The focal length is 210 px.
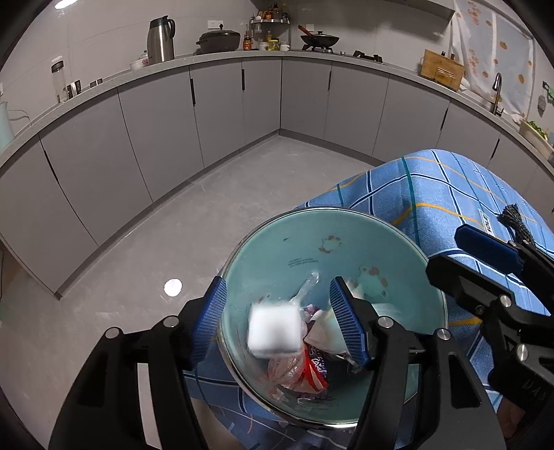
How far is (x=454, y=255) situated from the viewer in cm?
16.9

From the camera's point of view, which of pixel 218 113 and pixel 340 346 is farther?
pixel 218 113

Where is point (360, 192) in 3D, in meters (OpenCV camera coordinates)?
(0.155, -0.065, 0.372)

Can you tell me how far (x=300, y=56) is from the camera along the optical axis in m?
1.19

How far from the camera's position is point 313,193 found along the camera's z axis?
1248mm

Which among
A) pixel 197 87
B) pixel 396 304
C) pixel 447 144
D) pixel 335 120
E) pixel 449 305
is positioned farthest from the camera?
pixel 335 120

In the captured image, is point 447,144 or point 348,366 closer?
point 348,366

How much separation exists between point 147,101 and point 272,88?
994 mm

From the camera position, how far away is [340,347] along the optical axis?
24.0 cm

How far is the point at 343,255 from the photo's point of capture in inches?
10.98

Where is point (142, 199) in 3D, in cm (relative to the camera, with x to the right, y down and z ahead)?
(-70.9, -14.9, 96.0)

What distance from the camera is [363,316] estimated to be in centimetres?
7.8

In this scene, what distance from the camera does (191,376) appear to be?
10.95 inches

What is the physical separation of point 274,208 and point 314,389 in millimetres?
996

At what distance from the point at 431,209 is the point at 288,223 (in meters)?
0.19

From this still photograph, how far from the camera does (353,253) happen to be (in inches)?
10.60

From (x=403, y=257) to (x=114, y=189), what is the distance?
1.09 meters
